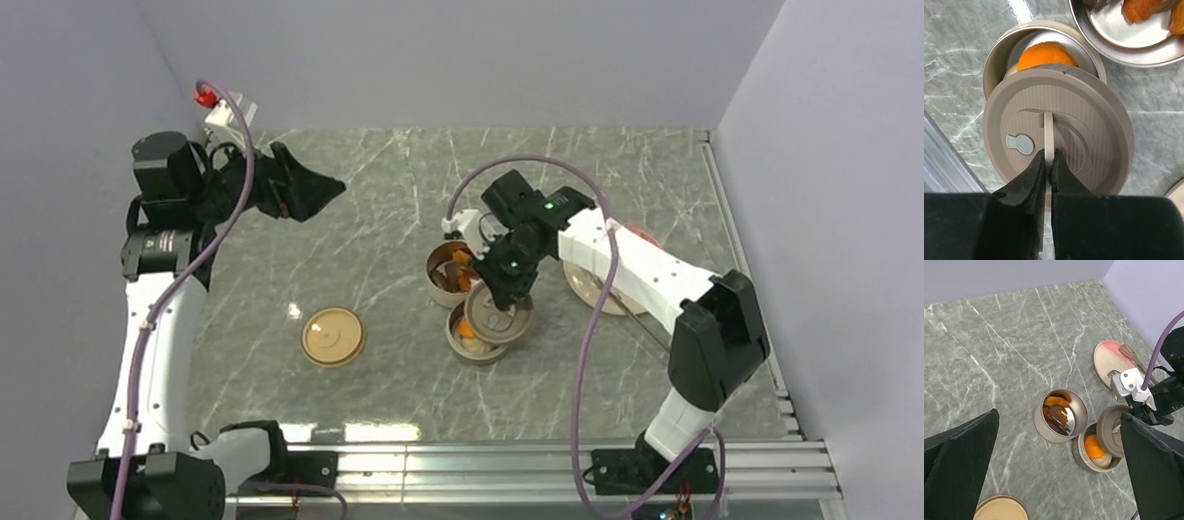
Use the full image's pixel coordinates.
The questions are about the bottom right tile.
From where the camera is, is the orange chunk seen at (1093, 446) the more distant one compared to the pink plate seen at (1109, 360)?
no
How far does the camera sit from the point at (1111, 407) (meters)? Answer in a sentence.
The point at (1111, 407) has a depth from the camera of 0.464 meters.
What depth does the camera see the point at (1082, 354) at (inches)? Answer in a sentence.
The z-distance from the camera to the point at (1082, 354) is 26.1 inches.
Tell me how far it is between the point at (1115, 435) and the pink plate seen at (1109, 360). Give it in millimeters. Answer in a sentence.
The 3D distance between the point at (1115, 435) and the pink plate seen at (1109, 360) comes to 314 millimeters.
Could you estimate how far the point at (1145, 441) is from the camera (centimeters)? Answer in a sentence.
The depth of the point at (1145, 441) is 9.8 centimeters.
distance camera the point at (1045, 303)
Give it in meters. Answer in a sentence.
From where the picture was taken, the point at (1045, 303) is about 0.701 meters away.
